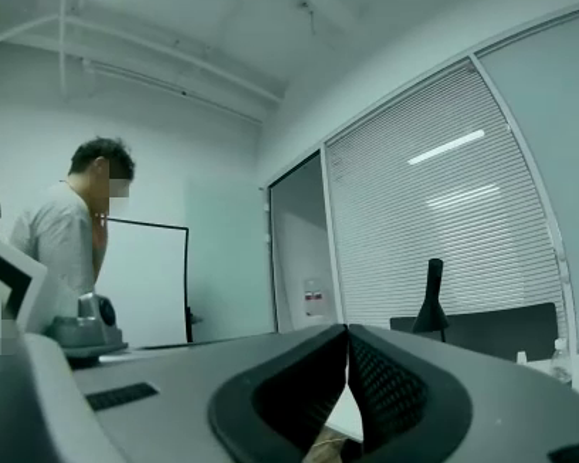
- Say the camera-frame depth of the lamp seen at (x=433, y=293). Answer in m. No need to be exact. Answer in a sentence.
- The depth of the lamp seen at (x=433, y=293) is 0.5 m.
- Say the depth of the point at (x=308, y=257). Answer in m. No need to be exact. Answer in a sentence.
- The depth of the point at (x=308, y=257) is 2.5 m.
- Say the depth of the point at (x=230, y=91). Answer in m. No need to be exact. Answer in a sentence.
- The depth of the point at (x=230, y=91) is 2.3 m.
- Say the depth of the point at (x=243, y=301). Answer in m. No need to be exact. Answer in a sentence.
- The depth of the point at (x=243, y=301) is 2.0 m.
